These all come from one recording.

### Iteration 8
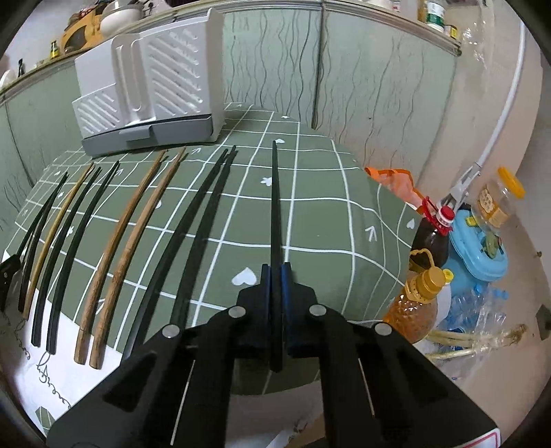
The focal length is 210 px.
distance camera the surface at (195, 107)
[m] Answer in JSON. {"value_m": 0.223}
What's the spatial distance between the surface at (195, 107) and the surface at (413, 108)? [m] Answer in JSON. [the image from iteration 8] {"value_m": 0.619}
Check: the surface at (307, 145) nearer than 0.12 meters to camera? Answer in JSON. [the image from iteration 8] {"value": false}

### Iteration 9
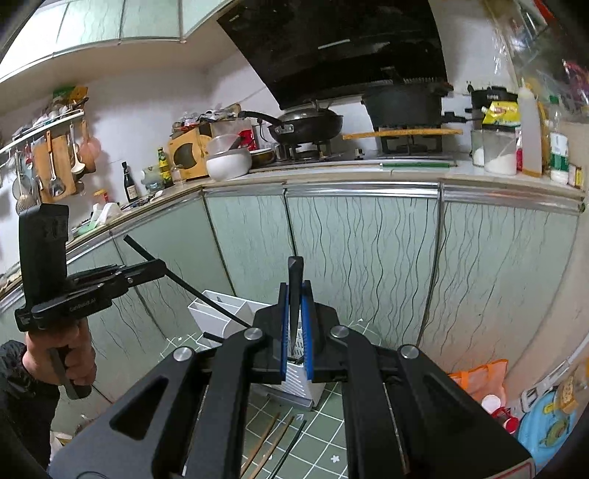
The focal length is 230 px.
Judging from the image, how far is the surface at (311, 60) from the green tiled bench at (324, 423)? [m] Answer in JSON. {"value_m": 1.237}
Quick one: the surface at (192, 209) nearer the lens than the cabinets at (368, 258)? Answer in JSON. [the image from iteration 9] {"value": false}

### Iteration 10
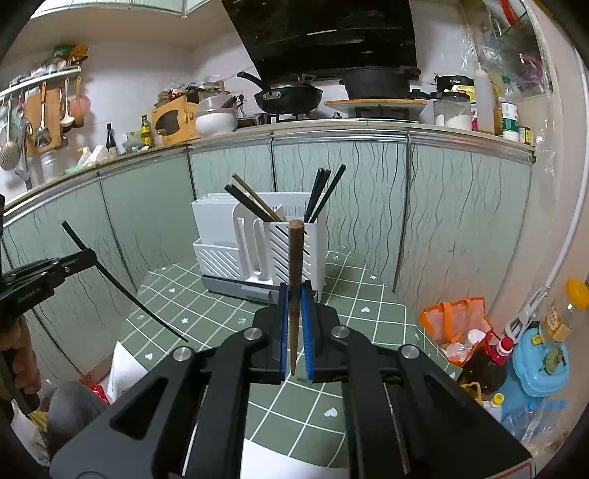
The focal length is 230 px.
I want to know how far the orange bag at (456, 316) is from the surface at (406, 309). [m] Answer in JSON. {"value_m": 0.362}
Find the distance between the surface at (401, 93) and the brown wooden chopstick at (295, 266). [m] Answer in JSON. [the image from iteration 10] {"value_m": 0.903}
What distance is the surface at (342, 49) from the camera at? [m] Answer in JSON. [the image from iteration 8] {"value_m": 0.411}
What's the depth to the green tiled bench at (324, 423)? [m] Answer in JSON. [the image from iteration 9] {"value_m": 0.290}
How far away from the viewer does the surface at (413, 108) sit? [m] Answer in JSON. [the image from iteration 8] {"value_m": 0.477}
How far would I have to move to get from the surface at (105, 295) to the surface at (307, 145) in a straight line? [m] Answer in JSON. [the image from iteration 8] {"value_m": 0.266}
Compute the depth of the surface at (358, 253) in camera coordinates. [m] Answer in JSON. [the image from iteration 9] {"value_m": 0.629}
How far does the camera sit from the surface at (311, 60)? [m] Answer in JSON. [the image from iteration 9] {"value_m": 0.804}
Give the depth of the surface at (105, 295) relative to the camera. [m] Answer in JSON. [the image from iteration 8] {"value_m": 0.109}
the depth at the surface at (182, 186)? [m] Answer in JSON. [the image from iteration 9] {"value_m": 1.033}
